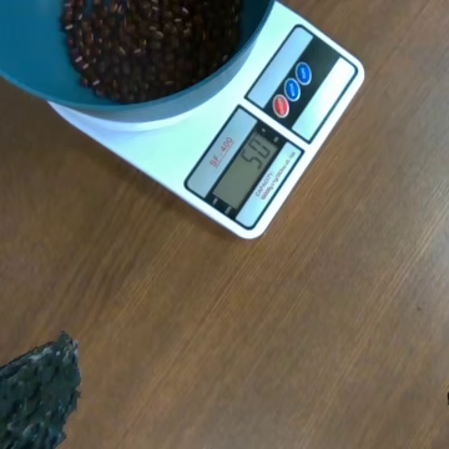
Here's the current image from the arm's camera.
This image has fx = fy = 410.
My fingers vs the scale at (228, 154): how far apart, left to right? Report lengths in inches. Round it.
Left: 1in.

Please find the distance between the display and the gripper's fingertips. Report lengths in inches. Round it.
8in.

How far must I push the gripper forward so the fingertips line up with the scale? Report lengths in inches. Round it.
8in.

